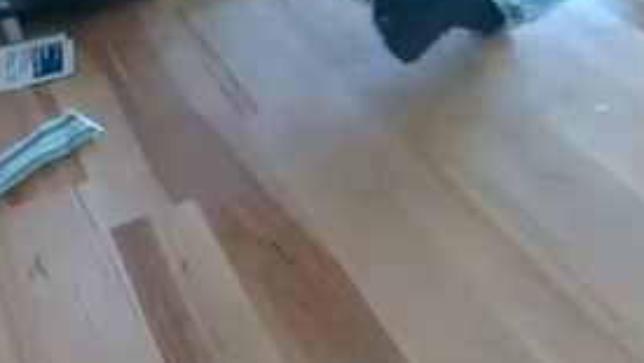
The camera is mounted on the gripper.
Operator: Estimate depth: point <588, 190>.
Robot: approx. 0.369 m
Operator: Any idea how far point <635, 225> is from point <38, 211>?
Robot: approx. 0.278 m
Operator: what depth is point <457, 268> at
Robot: approx. 0.336 m
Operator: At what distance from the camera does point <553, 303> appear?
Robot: approx. 0.321 m
